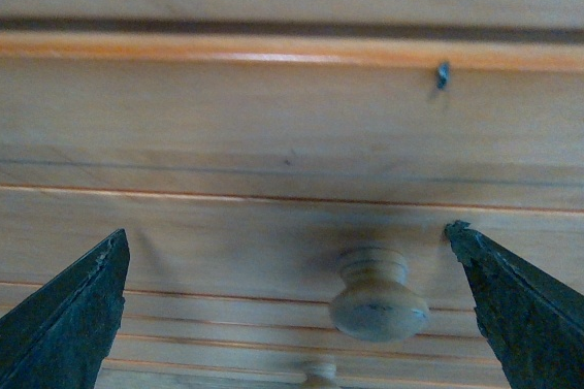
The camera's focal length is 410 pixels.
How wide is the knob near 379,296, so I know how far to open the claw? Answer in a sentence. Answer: Edge to edge, the knob near 379,296 spans 2.2 centimetres.
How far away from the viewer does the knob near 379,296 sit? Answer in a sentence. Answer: Along the camera's viewing axis, the knob near 379,296 is 9.9 centimetres out.
